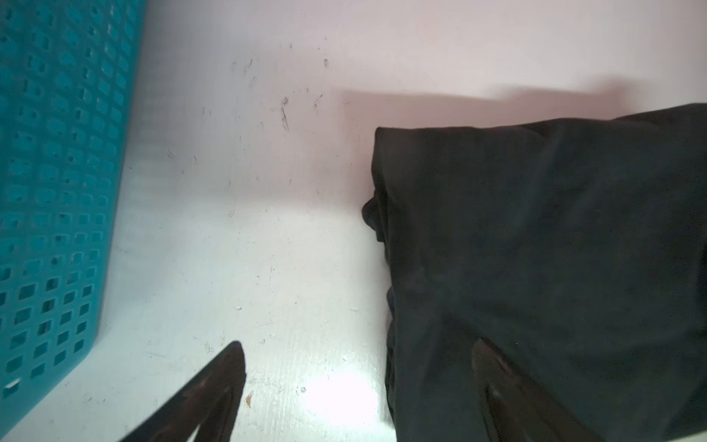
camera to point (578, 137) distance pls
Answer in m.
0.157 meters.
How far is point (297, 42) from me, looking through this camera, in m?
0.193 meters.
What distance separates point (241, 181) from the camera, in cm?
18.5 centimeters.
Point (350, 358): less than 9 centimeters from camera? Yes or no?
No.
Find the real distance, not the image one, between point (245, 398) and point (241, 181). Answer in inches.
5.9 inches.
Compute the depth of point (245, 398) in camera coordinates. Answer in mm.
181 millimeters.
